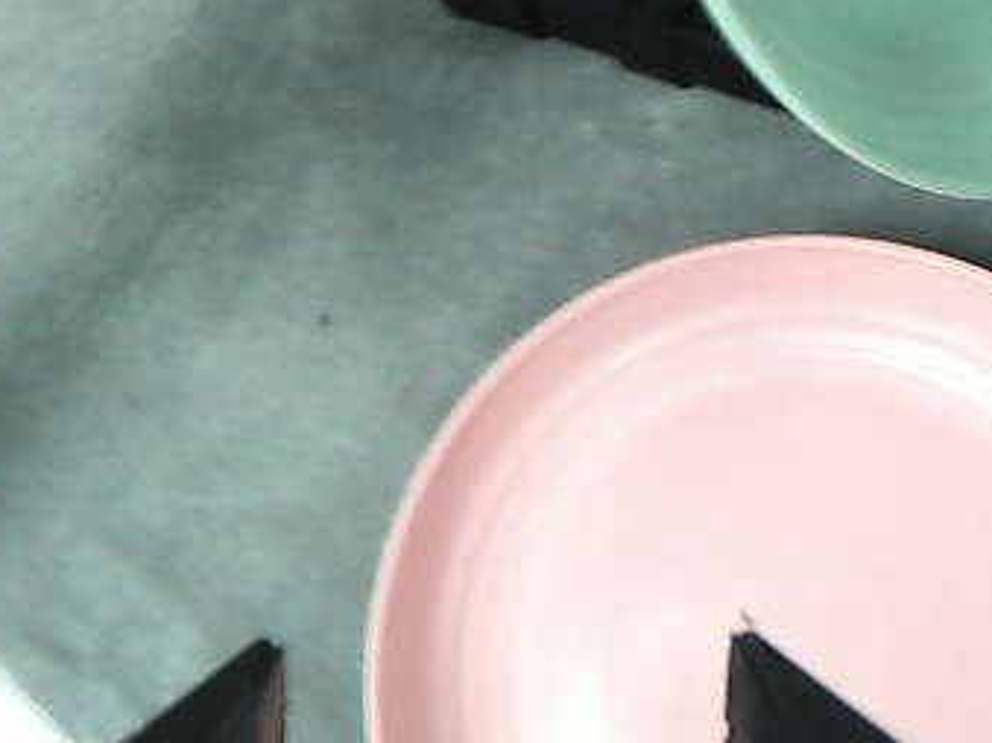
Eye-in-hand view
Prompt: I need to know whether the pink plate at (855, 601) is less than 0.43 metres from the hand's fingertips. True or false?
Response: true

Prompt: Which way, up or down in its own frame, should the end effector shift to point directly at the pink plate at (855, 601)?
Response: down

